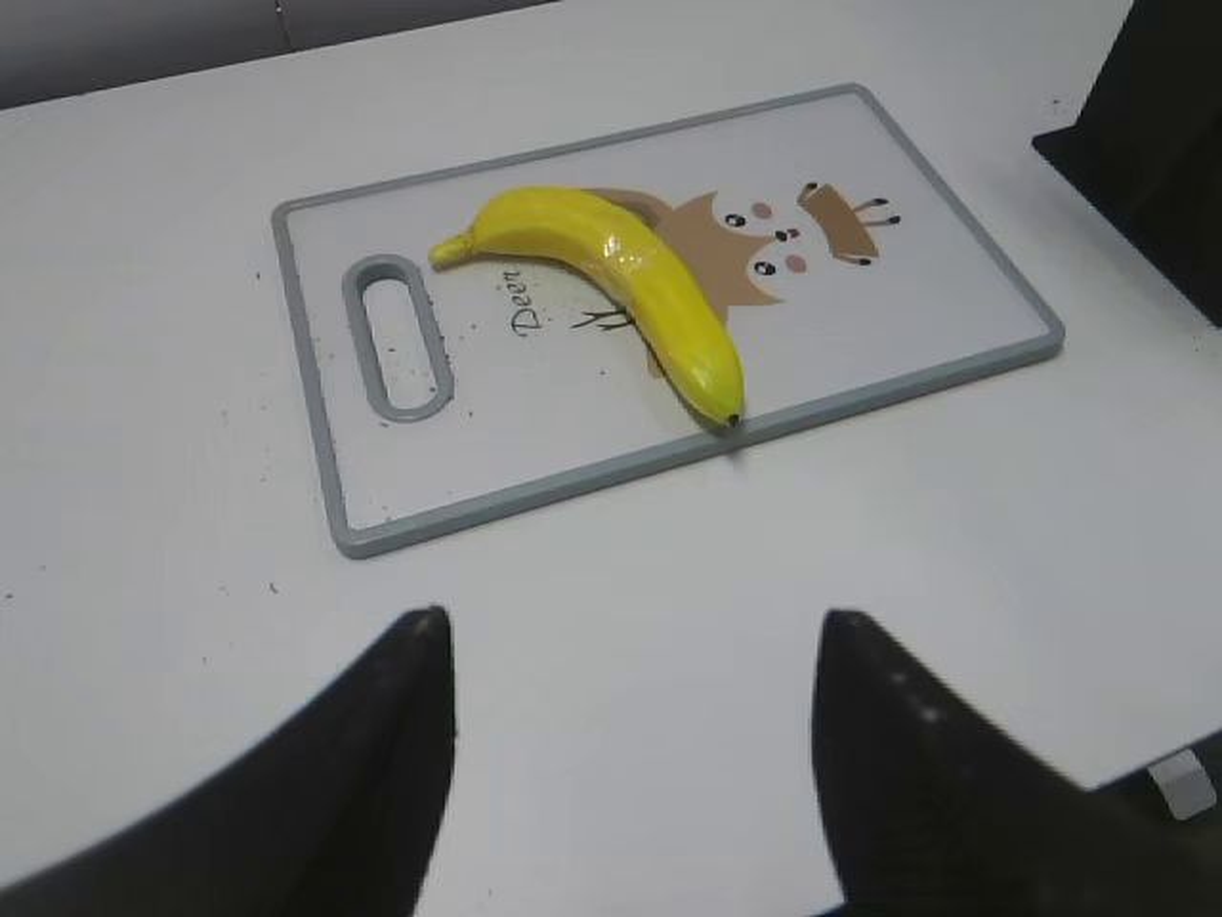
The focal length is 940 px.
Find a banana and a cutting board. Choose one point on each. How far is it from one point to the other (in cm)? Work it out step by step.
Banana: pixel (575, 228), depth ≈ 45.5 cm
Cutting board: pixel (485, 390), depth ≈ 43.3 cm
Gap in the image plane ≈ 8.9 cm
Depth gap = 45.5 - 43.3 = 2.2 cm
Straight-line distance = √(gap in the image plane² + depth gap²) = √(8.9² + 2.2²) = 9.2 cm
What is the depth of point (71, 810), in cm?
33.0
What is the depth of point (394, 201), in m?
0.51
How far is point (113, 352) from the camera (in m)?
0.45
